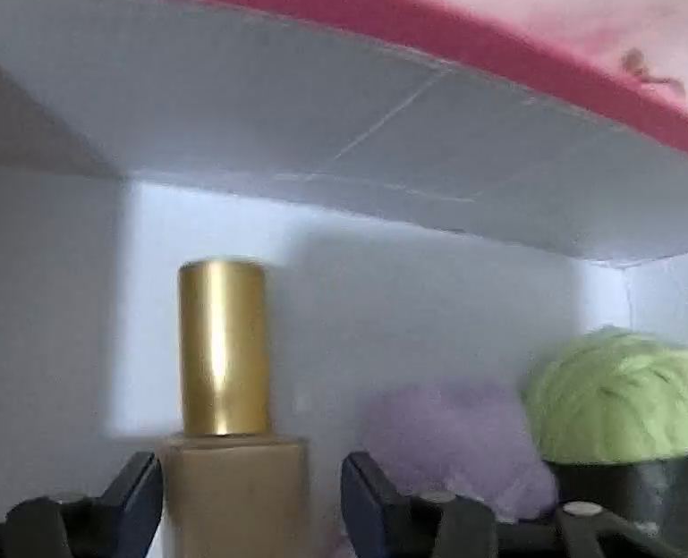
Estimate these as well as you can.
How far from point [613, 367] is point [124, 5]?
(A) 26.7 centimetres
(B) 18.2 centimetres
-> B
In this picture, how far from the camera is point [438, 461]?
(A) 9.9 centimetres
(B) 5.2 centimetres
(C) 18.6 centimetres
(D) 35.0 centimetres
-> C
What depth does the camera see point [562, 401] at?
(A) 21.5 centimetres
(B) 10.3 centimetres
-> A
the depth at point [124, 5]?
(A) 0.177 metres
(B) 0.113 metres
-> B
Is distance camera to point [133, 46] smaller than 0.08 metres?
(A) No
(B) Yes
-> A
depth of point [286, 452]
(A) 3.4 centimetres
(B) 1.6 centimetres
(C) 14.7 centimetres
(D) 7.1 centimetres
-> C
